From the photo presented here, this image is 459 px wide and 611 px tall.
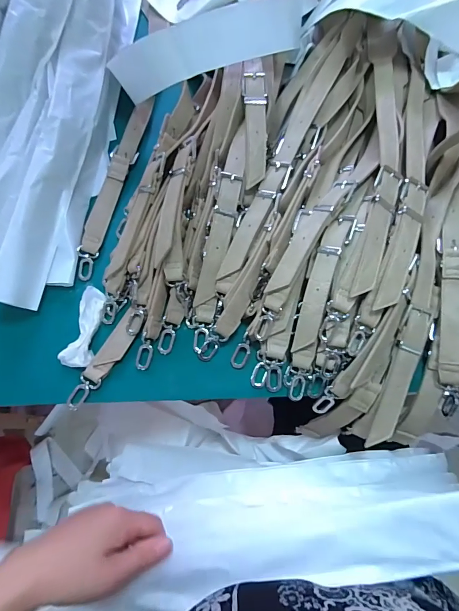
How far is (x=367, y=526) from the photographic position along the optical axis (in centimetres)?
32.4

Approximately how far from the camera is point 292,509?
354 mm

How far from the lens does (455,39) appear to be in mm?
493

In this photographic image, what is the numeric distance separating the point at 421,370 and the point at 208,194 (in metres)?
0.324

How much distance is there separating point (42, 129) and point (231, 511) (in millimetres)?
490

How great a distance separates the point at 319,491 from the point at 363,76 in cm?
57.4

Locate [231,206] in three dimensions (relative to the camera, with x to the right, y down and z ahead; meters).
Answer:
(0.003, -0.117, 0.413)

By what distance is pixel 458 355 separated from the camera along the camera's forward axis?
1.236ft

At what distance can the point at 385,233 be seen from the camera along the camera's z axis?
15.19 inches

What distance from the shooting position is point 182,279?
1.328 ft

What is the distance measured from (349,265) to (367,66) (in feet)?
1.185

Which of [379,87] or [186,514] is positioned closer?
[186,514]

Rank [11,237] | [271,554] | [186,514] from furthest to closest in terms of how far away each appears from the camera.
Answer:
[11,237] > [186,514] > [271,554]

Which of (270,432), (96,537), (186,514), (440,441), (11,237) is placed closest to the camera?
(96,537)

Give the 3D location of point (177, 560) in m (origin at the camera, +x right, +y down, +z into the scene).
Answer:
(-0.046, 0.230, 0.321)

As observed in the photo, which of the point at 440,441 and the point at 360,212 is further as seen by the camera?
the point at 440,441

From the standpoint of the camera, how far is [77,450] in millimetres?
1067

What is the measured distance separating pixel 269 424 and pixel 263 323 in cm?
27.6

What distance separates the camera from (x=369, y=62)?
52.8 centimetres

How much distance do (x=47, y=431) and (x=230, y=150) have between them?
3.376 ft

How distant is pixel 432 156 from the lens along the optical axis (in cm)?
43.4

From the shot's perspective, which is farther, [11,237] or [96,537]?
[11,237]

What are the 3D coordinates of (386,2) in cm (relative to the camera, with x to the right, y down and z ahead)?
(21.2, -41.0, 46.9)
